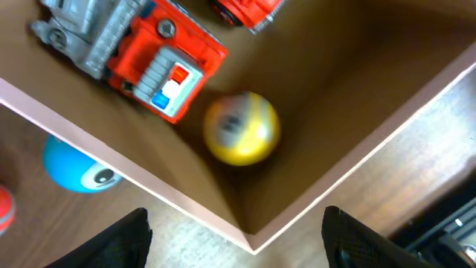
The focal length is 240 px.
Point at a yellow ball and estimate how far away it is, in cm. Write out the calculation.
Position in the image: (242, 122)
Endpoints: (204, 139), (278, 120)
Apparent size = √((278 − 204)² + (139 − 120)²) = 76 px
Real size ≈ 5.9 cm
Distance = focal length × real size / apparent size = 240 × 5.9 / 76 = 18.6 cm
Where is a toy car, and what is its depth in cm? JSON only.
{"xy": [134, 41], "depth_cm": 12.9}
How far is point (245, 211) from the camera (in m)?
0.188
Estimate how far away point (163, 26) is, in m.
0.136
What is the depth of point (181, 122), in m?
0.218
